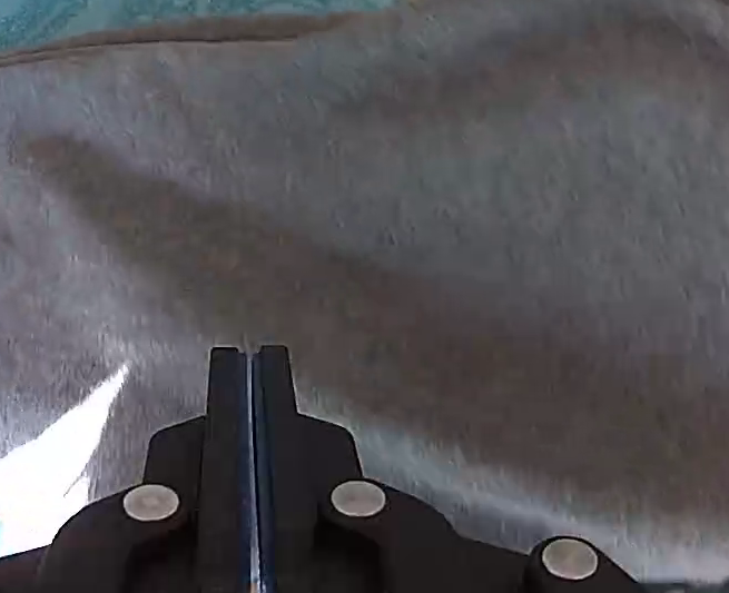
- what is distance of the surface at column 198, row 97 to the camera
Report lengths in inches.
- about 8.4 inches
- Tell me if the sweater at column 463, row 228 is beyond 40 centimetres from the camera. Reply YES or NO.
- NO
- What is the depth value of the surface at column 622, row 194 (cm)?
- about 16.7 centimetres
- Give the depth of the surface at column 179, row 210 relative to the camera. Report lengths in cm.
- about 21.4 centimetres
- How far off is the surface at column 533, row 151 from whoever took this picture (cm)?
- about 17.4 centimetres
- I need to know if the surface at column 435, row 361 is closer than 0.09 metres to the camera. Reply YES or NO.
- NO
